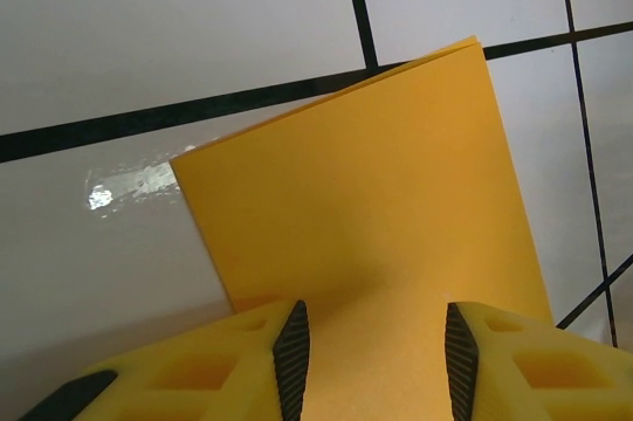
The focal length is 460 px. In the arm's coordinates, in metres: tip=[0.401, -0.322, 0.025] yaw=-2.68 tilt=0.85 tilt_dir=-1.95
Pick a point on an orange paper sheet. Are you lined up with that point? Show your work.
Orange paper sheet: pixel (367, 204)
Going straight down, the gripper lands at: (336, 307)
Offset right in the image ≈ 0.008 m
Offset up in the image ≈ 0.024 m
Image right, in the arm's axes = (cos(yaw), sin(yaw)) = (cos(-2.68), sin(-2.68)) = (-0.895, -0.445)
Image up, in the arm's axes = (-sin(yaw), cos(yaw)) = (0.445, -0.895)
Move = offset right * image right + offset up * image up = 0.008 * (-0.895, -0.445) + 0.024 * (0.445, -0.895) = (0.004, -0.025) m
Goal = tip + move = (0.401, -0.322) + (0.004, -0.025) = (0.405, -0.347) m
Distance to move = sqrt(0.004^2 + (-0.025)^2) = 0.025 m
Lined up (within 0.02 m)? 0.025 >= 0.02, so no
